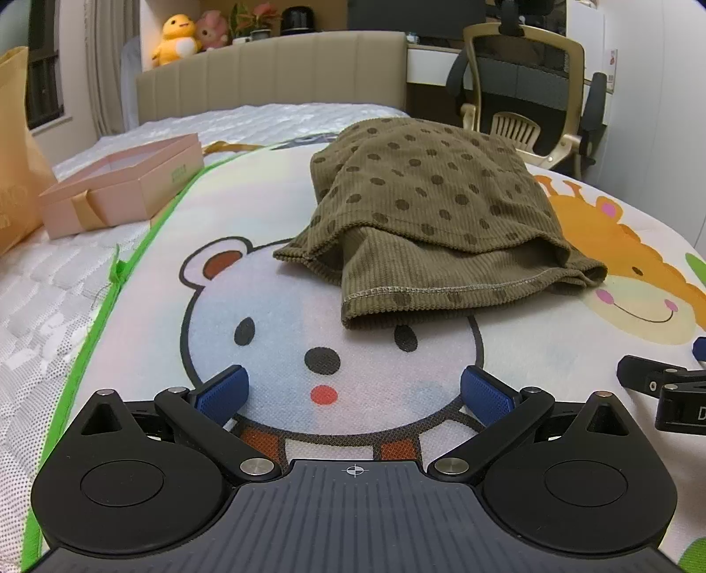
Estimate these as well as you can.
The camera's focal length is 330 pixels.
Operator: Compute the depth of the pink box at column 118, row 185 in camera coordinates.
Robot: 292mm.
Operator: is the camera less than 520mm away from the printed mat at column 264, row 281
(Y/N)
Robot: Y.
Operator: Tell me the distance from the viewpoint to the brown dotted garment at column 433, row 221.
Robot: 205mm.
Operator: For this image, determine the depth of point column 459, row 155.
Robot: 249mm.
Operator: 700mm: is point column 538, row 151 farther than that from the camera? (Y/N)
Robot: Y.
